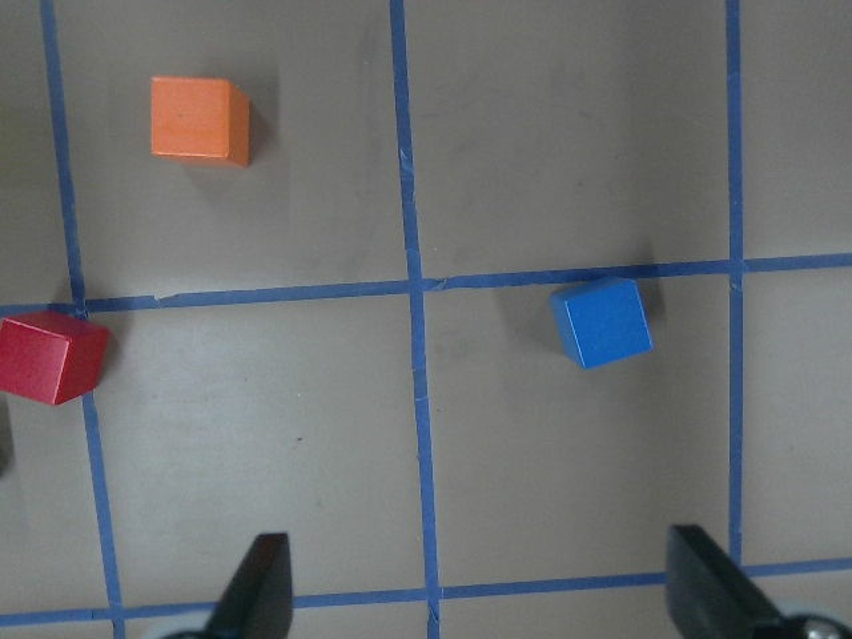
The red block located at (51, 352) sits 0.36 m from the gripper's fingertips.
